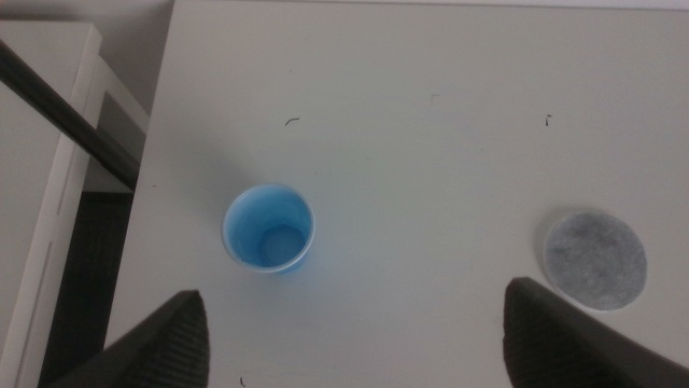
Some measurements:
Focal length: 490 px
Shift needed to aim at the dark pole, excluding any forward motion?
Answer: 213 millimeters left, then 24 millimeters up
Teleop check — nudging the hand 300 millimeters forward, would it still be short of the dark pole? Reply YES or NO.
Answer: NO
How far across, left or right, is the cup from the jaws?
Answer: 69 millimeters left
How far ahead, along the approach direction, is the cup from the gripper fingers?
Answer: approximately 287 millimeters
